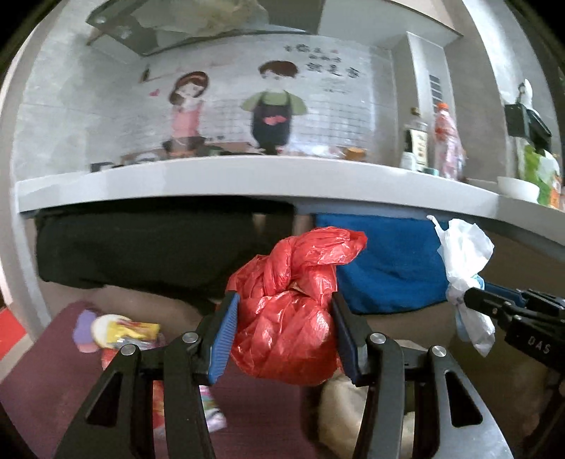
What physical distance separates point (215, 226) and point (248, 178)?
87 millimetres

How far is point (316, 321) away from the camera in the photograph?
0.313 ft

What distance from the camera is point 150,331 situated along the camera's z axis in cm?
33.0

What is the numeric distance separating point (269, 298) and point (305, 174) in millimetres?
202

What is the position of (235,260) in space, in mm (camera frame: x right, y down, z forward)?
(-70, 32, 315)

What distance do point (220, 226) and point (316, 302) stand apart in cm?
23.6

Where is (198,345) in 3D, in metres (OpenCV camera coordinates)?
(-0.032, 0.040, 0.070)

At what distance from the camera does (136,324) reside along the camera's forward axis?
1.083 feet

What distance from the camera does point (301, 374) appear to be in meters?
0.09

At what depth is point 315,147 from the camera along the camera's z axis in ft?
2.65

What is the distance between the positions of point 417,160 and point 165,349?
2.403 ft

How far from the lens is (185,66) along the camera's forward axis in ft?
2.26

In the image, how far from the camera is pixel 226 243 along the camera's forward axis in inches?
12.18

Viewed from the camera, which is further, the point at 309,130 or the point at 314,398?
the point at 309,130

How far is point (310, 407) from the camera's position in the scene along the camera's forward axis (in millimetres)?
306

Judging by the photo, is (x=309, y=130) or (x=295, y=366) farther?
(x=309, y=130)

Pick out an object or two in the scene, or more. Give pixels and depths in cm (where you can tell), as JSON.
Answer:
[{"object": "blue cloth", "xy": [388, 268], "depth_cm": 32.2}, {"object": "black bag", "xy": [141, 247], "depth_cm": 30.4}, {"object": "grey counter ledge", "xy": [247, 180], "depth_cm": 27.4}, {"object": "knotted red plastic bag", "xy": [293, 304], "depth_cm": 10.4}, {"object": "bowl", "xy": [517, 189]}, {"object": "red plaid cloth", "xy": [42, 353]}]

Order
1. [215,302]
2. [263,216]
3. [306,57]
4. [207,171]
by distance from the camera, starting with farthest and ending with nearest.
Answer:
[306,57], [215,302], [263,216], [207,171]
